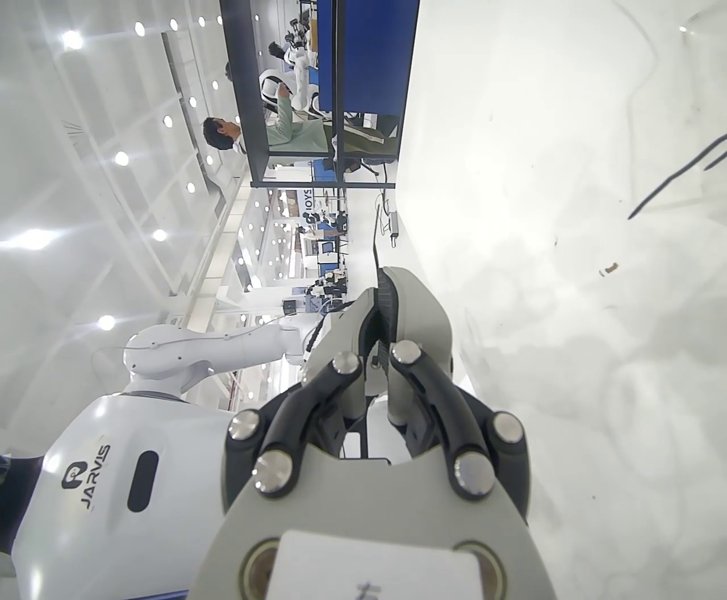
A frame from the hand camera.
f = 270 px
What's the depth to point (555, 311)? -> 19.0 cm
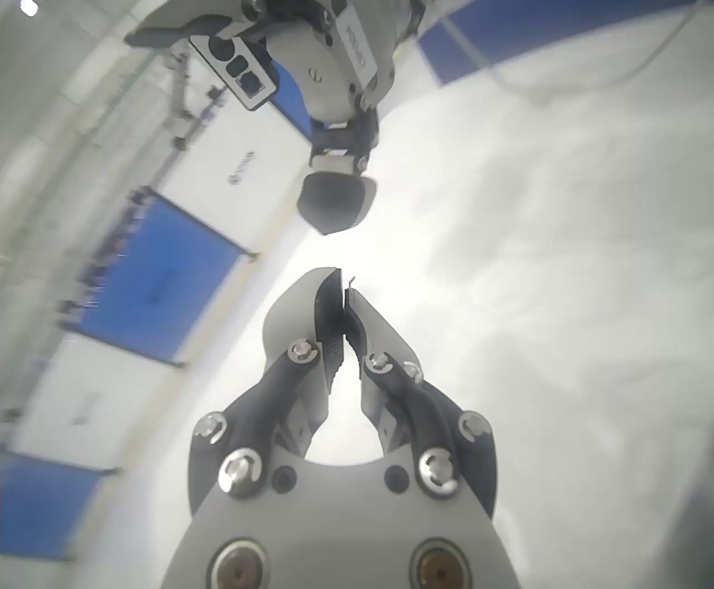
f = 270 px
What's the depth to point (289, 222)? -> 278.8 cm
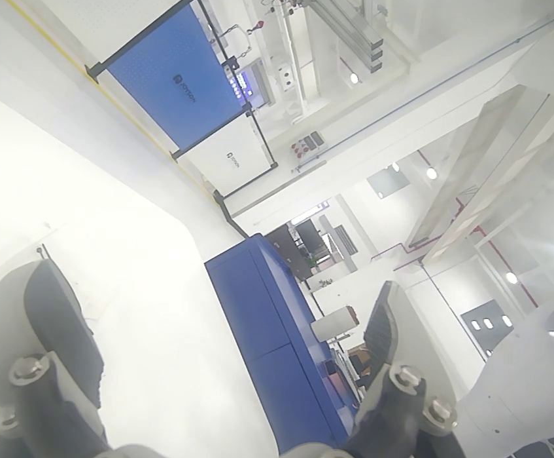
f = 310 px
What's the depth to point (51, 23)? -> 238.3 cm
